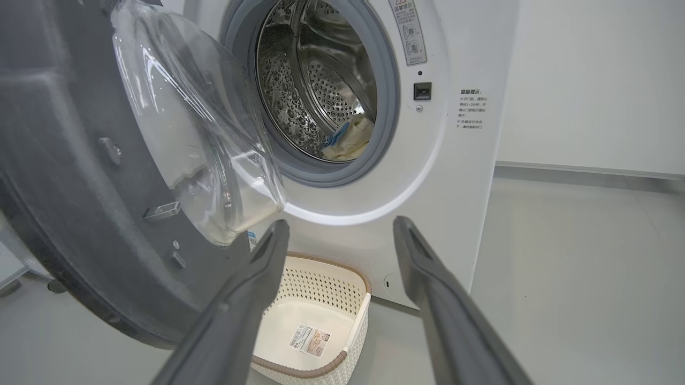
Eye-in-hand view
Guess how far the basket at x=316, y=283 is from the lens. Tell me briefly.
599 mm, roughly.
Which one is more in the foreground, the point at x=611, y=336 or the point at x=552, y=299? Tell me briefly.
Should be the point at x=611, y=336.
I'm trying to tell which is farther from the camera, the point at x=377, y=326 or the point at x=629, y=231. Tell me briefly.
The point at x=629, y=231, it's more distant.
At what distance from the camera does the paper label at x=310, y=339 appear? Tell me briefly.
It's 547 mm away.
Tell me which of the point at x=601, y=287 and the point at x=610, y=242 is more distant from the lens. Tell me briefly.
It would be the point at x=610, y=242.
